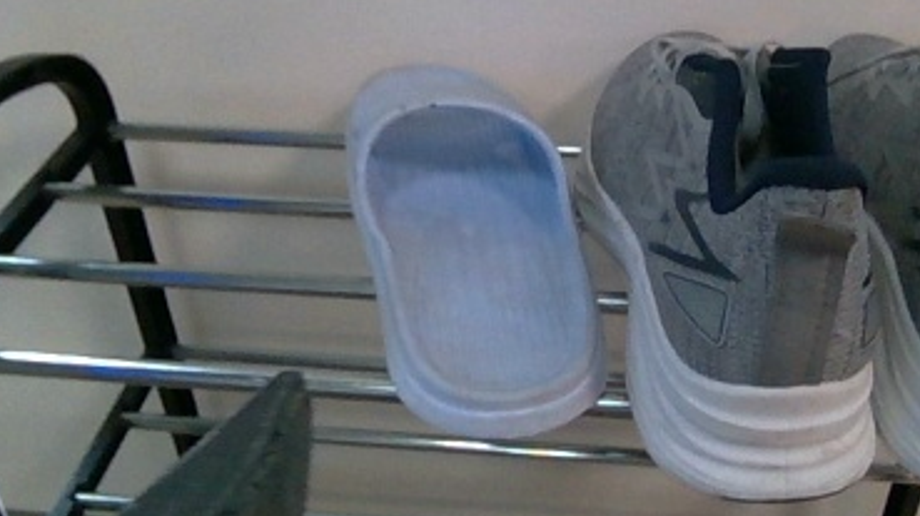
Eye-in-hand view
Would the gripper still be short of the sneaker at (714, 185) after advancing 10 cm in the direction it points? Yes.
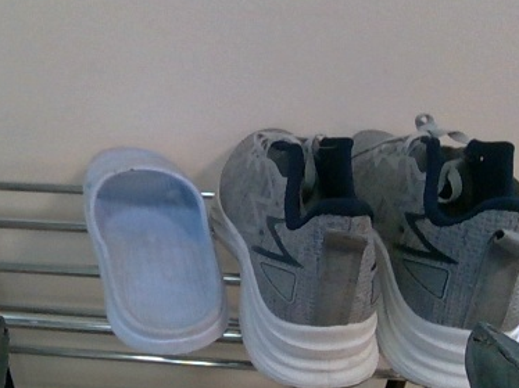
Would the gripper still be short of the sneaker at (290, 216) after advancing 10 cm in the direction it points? Yes.
